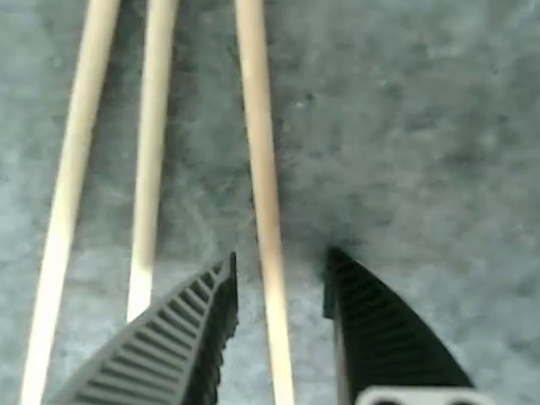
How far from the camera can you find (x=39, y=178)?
0.427 feet

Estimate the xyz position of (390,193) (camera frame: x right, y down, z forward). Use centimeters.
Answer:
(3.1, -0.2, 12.2)

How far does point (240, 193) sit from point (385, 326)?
5.2cm

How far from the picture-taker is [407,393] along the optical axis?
2.92 inches

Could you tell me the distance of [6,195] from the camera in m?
0.132

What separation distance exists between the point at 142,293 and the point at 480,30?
111mm

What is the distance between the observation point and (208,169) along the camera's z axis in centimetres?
12.5

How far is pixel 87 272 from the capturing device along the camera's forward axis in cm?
14.1

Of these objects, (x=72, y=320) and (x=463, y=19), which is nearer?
(x=463, y=19)

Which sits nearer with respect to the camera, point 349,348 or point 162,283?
point 349,348

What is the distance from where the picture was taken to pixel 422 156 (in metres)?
0.117

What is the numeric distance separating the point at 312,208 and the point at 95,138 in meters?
0.060

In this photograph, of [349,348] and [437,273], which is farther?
[437,273]

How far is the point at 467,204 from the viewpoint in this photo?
0.123m

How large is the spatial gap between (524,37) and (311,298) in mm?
86

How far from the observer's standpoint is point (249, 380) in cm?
15.5

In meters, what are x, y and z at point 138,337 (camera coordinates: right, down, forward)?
(-0.026, 0.026, 0.094)

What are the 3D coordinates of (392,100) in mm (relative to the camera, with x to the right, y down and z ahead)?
(29, -24, 112)

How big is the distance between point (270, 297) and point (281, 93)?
5.7 cm

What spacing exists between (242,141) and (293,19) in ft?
0.107

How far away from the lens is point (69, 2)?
4.36 inches
